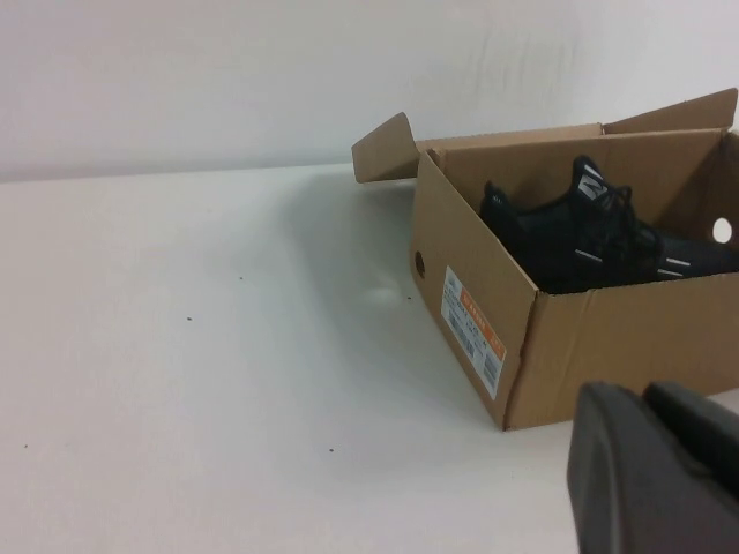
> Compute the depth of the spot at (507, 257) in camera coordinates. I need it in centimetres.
Around 45.8 centimetres.
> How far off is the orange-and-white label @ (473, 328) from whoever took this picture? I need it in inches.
Depth: 20.4 inches.
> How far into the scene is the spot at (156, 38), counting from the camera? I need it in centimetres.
Close to 71.0 centimetres.
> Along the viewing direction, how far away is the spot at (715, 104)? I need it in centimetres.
The depth is 68.3 centimetres.
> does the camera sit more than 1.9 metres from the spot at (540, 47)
no
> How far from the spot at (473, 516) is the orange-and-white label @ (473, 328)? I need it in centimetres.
They're about 13.7 centimetres apart.
